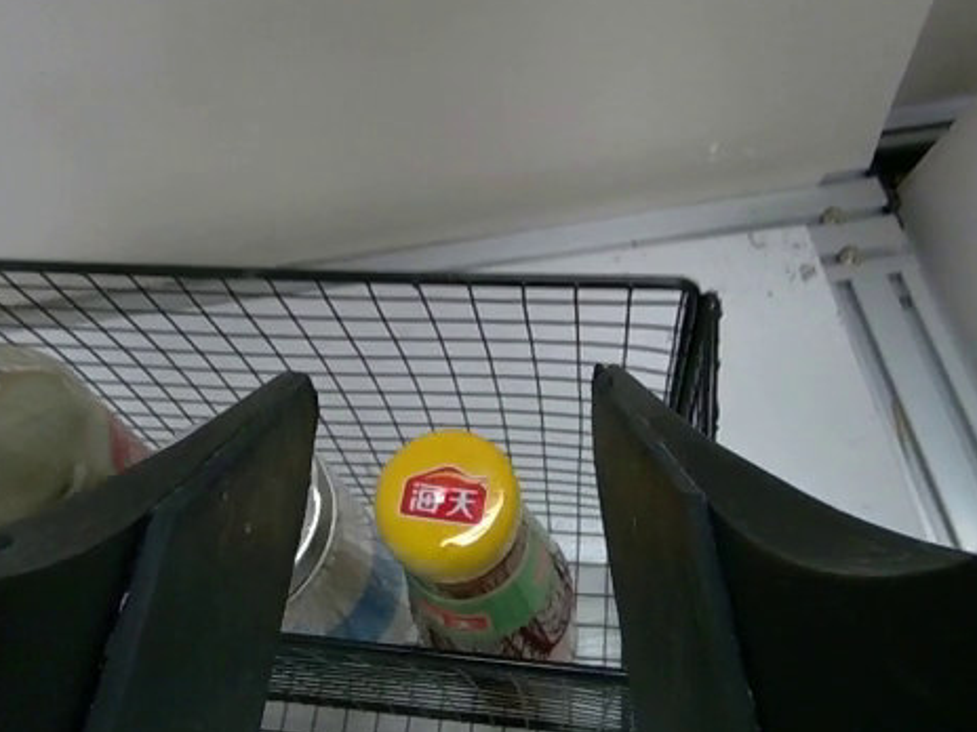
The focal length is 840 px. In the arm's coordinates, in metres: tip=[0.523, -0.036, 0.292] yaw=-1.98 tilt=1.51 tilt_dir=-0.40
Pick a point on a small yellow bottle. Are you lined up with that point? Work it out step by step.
Small yellow bottle: at (489, 577)
Spot straight below the gripper: (482, 490)
Error right in the image ≈ -0.001 m
Error up in the image ≈ -0.012 m
Image right, in the arm's axes = (cos(yaw), sin(yaw)) = (cos(-1.98), sin(-1.98)) = (-0.398, -0.917)
Image up, in the arm's axes = (-sin(yaw), cos(yaw)) = (0.917, -0.398)
Move = error right × image right + error up × image up = -0.001 × (-0.398, -0.917) + (-0.012) × (0.917, -0.398) = (-0.011, 0.006) m
New position = tip + move = (0.523, -0.036) + (-0.011, 0.006) = (0.512, -0.030) m
Length of the move = √((-0.011)² + 0.006²) = 0.013 m
Lined up (within 0.02 m)? 0.013 < 0.02, so yes
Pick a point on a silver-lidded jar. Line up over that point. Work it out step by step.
Silver-lidded jar: at (348, 590)
Spot straight below the gripper: (482, 490)
Error right in the image ≈ -0.051 m
Error up in the image ≈ 0.002 m
Image right, in the arm's axes = (cos(yaw), sin(yaw)) = (cos(-1.98), sin(-1.98)) = (-0.398, -0.917)
Image up, in the arm's axes = (-sin(yaw), cos(yaw)) = (0.917, -0.398)
Move = error right × image right + error up × image up = -0.051 × (-0.398, -0.917) + 0.002 × (0.917, -0.398) = (0.022, 0.046) m
New position = tip + move = (0.523, -0.036) + (0.022, 0.046) = (0.545, 0.010) m
Length of the move = √(0.022² + 0.046²) = 0.051 m
Lined up already (within 0.02 m)? 0.051 ≥ 0.02, so no
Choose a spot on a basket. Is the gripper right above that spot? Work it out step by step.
Basket: at (405, 356)
Spot straight below the gripper: (482, 490)
Error right in the image ≈ -0.067 m
Error up in the image ≈ 0.168 m
Image right, in the arm's axes = (cos(yaw), sin(yaw)) = (cos(-1.98), sin(-1.98)) = (-0.398, -0.917)
Image up, in the arm's axes = (-sin(yaw), cos(yaw)) = (0.917, -0.398)
Move = error right × image right + error up × image up = -0.067 × (-0.398, -0.917) + 0.168 × (0.917, -0.398) = (0.181, -0.005) m
New position = tip + move = (0.523, -0.036) + (0.181, -0.005) = (0.704, -0.041) m
Length of the move = √(0.181² + (-0.005)²) = 0.181 m
Lined up (within 0.02 m)? 0.181 ≥ 0.02, so no
